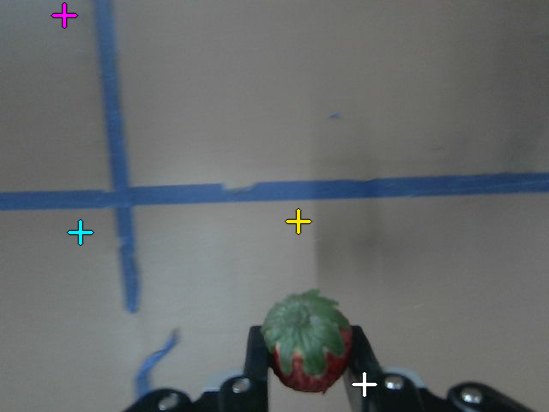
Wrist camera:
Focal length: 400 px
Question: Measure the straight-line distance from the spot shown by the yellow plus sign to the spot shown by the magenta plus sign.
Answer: 157 mm

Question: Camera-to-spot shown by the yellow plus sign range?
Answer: 204 mm

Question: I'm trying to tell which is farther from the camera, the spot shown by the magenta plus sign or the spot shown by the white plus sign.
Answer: the spot shown by the magenta plus sign

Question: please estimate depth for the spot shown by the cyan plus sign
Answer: 213 mm

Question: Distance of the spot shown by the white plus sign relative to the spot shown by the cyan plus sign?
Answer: 166 mm

